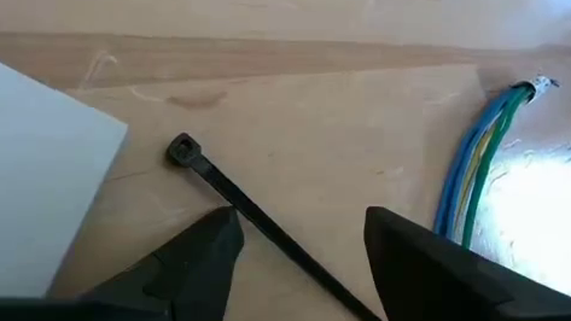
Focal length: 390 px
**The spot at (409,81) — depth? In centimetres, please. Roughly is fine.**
15 centimetres

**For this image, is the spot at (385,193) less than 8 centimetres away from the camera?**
No

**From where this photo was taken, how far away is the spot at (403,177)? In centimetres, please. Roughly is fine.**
14 centimetres

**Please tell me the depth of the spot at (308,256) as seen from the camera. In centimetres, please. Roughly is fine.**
11 centimetres

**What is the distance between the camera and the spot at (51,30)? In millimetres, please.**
90 millimetres

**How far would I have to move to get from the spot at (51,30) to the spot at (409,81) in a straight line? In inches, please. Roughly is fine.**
5 inches

